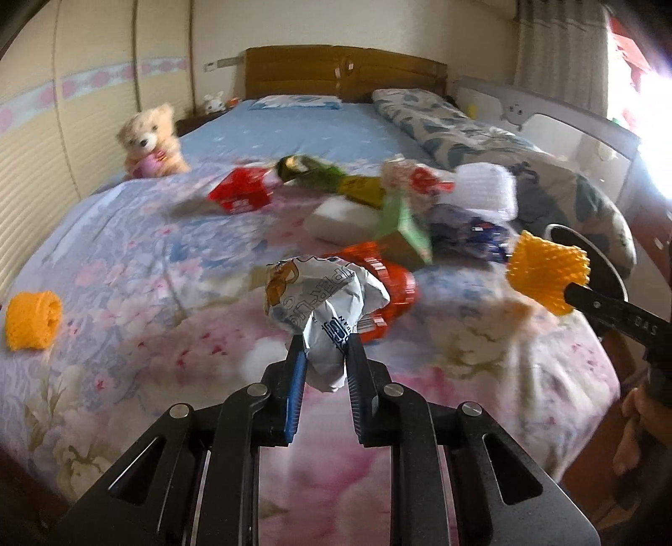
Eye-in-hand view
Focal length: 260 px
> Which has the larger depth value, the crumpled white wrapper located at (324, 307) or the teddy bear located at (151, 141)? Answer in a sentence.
Of the crumpled white wrapper located at (324, 307) and the teddy bear located at (151, 141), the one farther from the camera is the teddy bear.
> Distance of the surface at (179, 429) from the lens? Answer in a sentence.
The range from the camera to the surface at (179, 429) is 53 millimetres.
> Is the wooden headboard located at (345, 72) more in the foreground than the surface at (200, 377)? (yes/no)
No.
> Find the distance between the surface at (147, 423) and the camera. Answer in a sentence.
Seen from the camera, the surface at (147, 423) lies at a depth of 121 millimetres.
